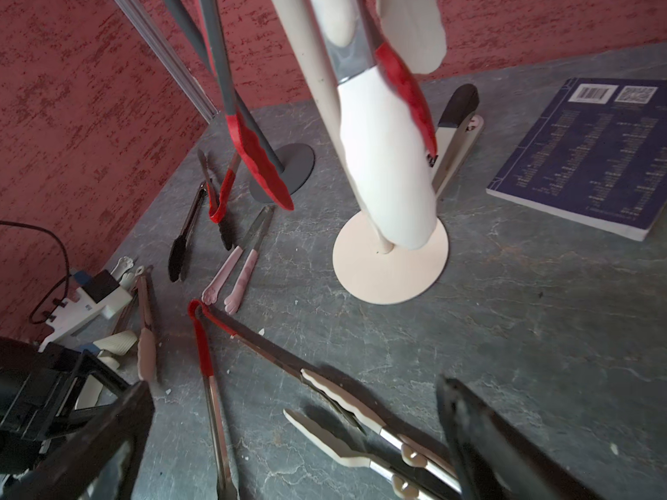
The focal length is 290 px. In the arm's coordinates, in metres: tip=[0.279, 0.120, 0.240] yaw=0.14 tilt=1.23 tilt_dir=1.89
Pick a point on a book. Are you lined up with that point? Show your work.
Book: pixel (599, 164)
Spot straight below the gripper: (412, 469)
Error right in the picture ≈ 0.245 m
Error up in the picture ≈ 0.224 m
Picture right, in the arm's axes = (cos(yaw), sin(yaw)) = (cos(0.14), sin(0.14)) = (0.990, 0.140)
Picture up, in the arm's axes = (-sin(yaw), cos(yaw)) = (-0.140, 0.990)
Move = error right × picture right + error up × picture up = 0.245 × (0.990, 0.140) + 0.224 × (-0.140, 0.990) = (0.211, 0.256) m
Goal = tip + move = (0.279, 0.120) + (0.211, 0.256) = (0.490, 0.376) m
Distance to move = √(0.211² + 0.256²) = 0.332 m
Lined up (within 0.02 m)? 0.332 ≥ 0.02, so no
